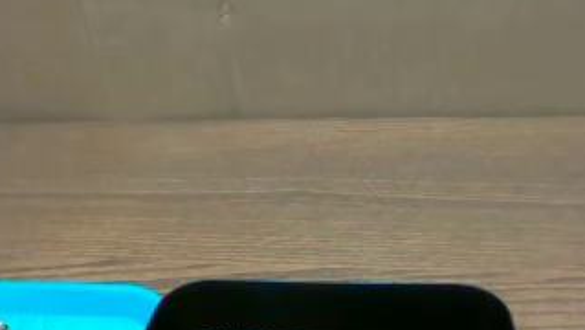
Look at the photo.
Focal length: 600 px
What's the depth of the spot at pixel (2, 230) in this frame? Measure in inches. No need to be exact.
19 inches.
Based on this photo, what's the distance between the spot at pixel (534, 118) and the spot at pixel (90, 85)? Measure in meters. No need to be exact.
0.47 meters.
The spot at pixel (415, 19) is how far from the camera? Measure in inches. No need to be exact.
22 inches.
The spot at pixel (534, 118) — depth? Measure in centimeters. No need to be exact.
59 centimeters.
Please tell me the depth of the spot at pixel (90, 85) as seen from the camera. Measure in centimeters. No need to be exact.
65 centimeters.
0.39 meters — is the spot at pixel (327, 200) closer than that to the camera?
No.
